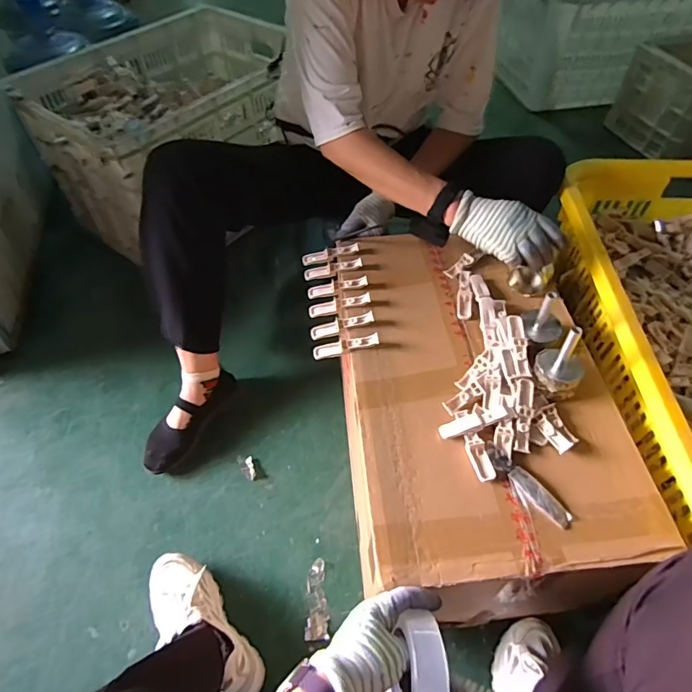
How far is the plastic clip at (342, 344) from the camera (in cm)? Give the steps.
Endpoints: (312, 355), (379, 337)
Actual span ≈ 10.2 cm
Apparent span = √((379 − 312)² + (355 − 337)²) = 69 px
Focal length ≈ 470 px
Depth = focal length × actual span / apparent span = 470 × 10.2 / 69 = 69.5 cm
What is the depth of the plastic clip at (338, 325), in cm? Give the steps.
Endpoints: (310, 336), (373, 315)
Actual span ≈ 10.2 cm
Apparent span = √((373 − 310)² + (336 − 315)²) = 66 px
Depth = focal length × actual span / apparent span = 470 × 10.2 / 66 = 72.6 cm
